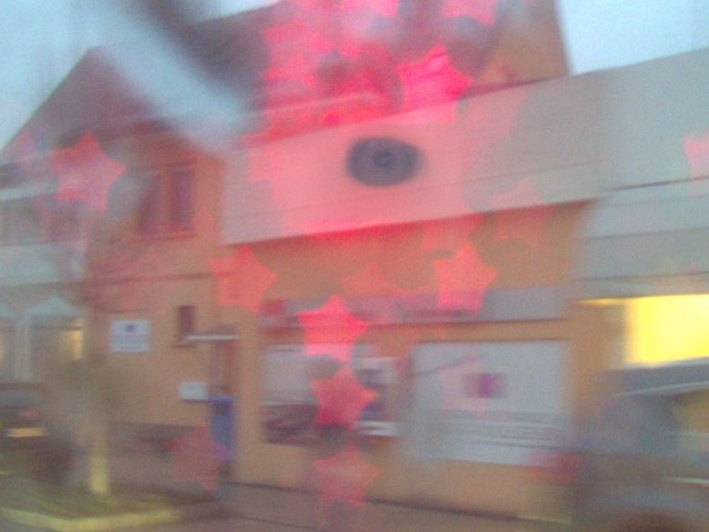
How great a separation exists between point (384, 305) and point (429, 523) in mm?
2865

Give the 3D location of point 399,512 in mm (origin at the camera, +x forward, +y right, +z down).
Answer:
(11898, 588, 3136)

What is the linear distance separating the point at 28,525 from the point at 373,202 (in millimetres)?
5824

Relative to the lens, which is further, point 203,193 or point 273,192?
point 203,193

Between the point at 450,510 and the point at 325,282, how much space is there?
3763 mm

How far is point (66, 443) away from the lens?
12.5 m

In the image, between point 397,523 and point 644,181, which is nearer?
point 644,181

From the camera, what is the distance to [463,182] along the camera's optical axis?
38.2 ft

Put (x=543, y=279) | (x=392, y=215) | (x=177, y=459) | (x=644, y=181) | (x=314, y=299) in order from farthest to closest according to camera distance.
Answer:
(x=177, y=459) > (x=314, y=299) > (x=392, y=215) > (x=543, y=279) > (x=644, y=181)

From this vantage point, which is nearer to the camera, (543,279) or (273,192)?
(543,279)

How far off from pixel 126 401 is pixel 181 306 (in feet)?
8.74

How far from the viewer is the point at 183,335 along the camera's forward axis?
20.7 metres

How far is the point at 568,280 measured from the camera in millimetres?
10697

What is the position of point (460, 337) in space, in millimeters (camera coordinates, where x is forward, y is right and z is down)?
(11667, 1350, 871)

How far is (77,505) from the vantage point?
10.8 m

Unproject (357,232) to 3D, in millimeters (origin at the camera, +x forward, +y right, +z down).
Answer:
(12858, 55, -435)

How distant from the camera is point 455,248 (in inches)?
468

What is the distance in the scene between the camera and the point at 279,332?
13971mm

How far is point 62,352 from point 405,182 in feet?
42.2

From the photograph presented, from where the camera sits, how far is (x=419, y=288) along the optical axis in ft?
40.1

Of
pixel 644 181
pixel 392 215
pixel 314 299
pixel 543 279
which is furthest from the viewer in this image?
pixel 314 299

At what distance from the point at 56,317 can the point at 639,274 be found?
1654 cm

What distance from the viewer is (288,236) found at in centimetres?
1380
